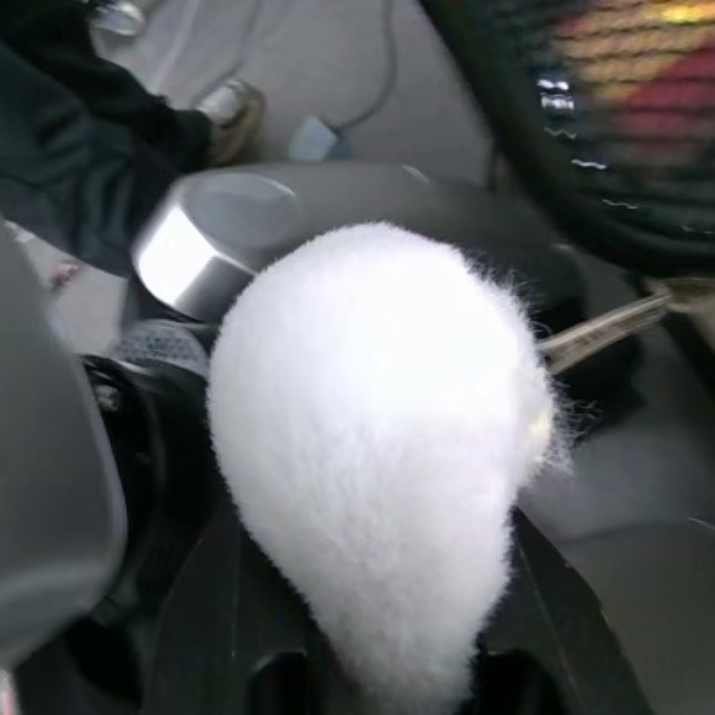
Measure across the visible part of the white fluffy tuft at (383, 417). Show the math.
Real span ≈ 4.5 cm
Opposite edges: (323, 233), (470, 684)
Span in the image = √((470 - 323)² + (684 - 233)²) = 474 px
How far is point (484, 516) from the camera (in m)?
0.06
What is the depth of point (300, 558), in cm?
6.3
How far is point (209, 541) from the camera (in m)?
0.07
